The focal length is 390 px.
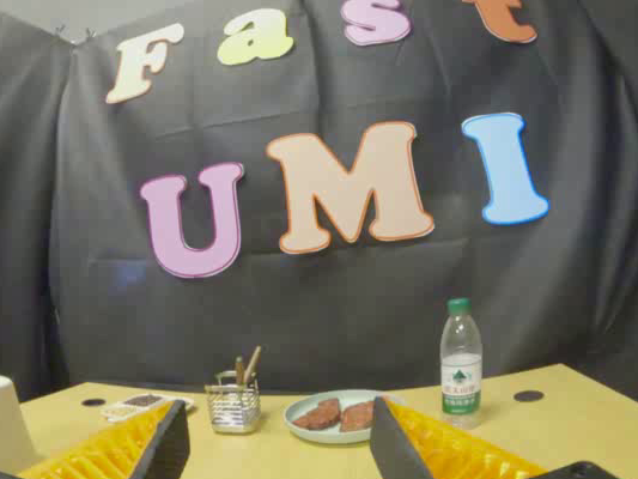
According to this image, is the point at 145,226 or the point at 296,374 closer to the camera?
the point at 296,374

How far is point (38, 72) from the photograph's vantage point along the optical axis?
3.259ft

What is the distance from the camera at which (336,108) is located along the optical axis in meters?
0.967

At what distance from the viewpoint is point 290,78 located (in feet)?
3.303

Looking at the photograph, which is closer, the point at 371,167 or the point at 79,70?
the point at 371,167

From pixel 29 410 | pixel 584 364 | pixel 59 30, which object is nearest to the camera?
pixel 29 410

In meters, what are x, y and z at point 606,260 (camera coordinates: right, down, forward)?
(0.713, 0.050, 0.779)

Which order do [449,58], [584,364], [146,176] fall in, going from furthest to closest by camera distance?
[146,176], [449,58], [584,364]

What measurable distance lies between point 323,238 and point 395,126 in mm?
370

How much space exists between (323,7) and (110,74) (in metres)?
0.773

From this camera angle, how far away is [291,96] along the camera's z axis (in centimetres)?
99.6

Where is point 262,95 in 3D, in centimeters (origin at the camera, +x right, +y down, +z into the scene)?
(-14.9, -46.0, 101.3)

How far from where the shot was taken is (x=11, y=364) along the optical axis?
76.9 centimetres

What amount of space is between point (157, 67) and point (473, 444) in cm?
135.7

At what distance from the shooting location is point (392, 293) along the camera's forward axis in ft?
2.902

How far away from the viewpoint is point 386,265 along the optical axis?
896mm

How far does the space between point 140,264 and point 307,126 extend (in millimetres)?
614

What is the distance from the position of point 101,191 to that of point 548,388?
1.291 meters

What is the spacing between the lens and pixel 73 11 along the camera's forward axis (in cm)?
114.8

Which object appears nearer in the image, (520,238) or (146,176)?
(520,238)

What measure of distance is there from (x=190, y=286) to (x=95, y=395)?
41.0 cm

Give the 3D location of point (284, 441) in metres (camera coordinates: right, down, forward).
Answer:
(-0.051, 0.371, 0.551)

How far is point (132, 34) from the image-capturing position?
1.159 meters
